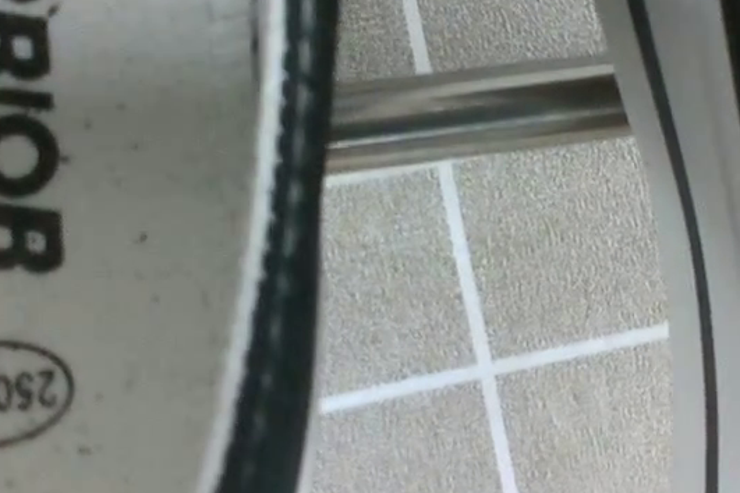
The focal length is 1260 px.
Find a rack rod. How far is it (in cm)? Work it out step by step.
Position in the image: (471, 112)
Endpoints: (468, 68), (478, 155)
Size in pixels = √((478 − 468)² + (155 − 68)²) = 88 px
Physical size ≈ 1.7 cm
Depth = focal length × physical size / size in pixels = 1260 × 1.7 / 88 = 24.3 cm
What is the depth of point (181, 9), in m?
0.130
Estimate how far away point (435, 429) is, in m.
0.229
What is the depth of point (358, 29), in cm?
23.5
